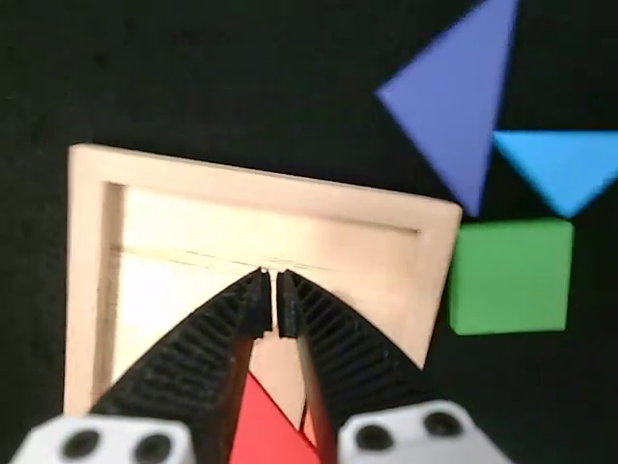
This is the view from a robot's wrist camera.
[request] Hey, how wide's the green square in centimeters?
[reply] about 3.8 cm
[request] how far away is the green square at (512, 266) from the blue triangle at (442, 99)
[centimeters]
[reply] about 5.8 cm
